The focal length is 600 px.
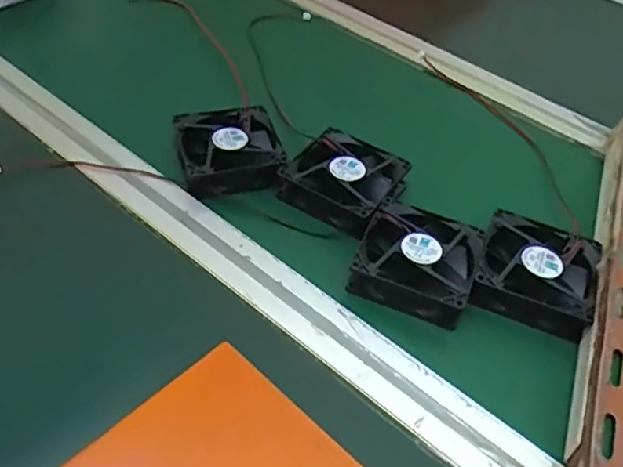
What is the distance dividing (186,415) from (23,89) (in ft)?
1.424

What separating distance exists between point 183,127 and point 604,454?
1.238ft

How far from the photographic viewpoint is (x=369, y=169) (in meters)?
0.472

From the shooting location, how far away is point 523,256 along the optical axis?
418 millimetres

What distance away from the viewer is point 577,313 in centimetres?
39.0

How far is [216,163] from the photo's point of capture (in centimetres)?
47.2

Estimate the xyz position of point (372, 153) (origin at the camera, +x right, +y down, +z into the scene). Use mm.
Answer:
(51, -67, 500)

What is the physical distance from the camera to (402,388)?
1.202 ft

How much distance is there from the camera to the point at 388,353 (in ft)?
1.245

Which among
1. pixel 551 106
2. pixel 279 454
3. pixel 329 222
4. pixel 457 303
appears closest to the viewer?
pixel 279 454

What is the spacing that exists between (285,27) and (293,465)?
48.9 centimetres

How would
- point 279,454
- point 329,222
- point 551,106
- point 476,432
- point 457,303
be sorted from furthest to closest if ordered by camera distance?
point 551,106 → point 329,222 → point 457,303 → point 476,432 → point 279,454

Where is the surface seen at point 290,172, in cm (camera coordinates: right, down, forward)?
(-1.6, -4.7, 46.3)

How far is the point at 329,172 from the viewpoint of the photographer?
18.23 inches

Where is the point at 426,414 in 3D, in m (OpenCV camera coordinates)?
(0.068, 0.107, 0.354)

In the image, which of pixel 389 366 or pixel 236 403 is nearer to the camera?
pixel 236 403

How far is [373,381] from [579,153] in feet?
1.048

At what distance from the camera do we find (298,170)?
1.528 ft

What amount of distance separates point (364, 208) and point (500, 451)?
0.186 metres

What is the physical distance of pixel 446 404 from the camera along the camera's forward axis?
0.361m

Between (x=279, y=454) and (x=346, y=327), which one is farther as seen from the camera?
(x=346, y=327)

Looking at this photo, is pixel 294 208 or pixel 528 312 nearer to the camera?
pixel 528 312

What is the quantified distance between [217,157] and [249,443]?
236 millimetres
